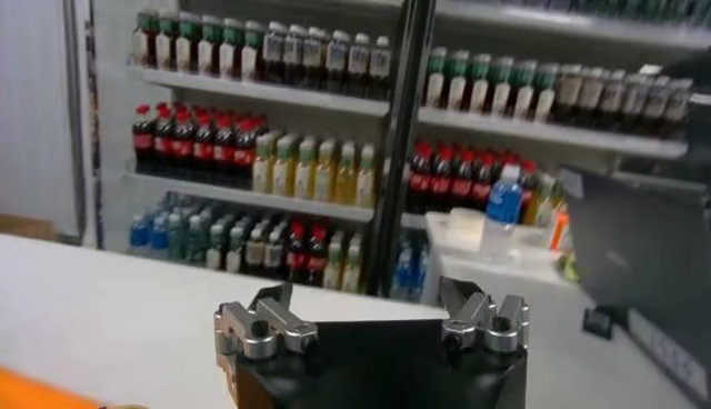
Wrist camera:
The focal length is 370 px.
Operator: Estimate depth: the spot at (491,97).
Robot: 1.197 m
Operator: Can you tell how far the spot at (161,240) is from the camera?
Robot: 1.329 m
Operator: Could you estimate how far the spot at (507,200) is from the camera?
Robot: 0.743 m
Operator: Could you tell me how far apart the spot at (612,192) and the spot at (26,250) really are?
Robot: 0.856 m
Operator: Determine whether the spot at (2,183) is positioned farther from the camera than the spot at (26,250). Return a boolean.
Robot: True
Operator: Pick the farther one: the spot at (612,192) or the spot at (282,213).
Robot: The spot at (282,213)
